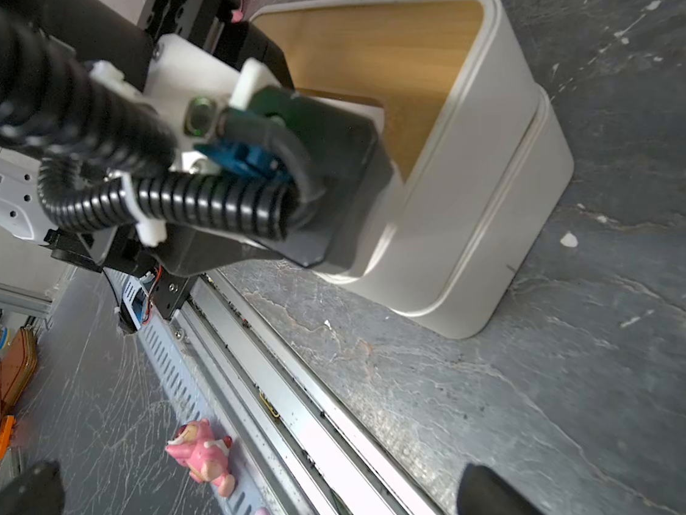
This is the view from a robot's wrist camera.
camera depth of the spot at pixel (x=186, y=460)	12 in
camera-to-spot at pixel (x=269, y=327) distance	14 in
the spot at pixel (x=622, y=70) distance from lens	10 in
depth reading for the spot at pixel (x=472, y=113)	7 in
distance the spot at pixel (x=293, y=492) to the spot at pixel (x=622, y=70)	12 in
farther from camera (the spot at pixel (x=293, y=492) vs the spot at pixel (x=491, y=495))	the spot at pixel (x=293, y=492)
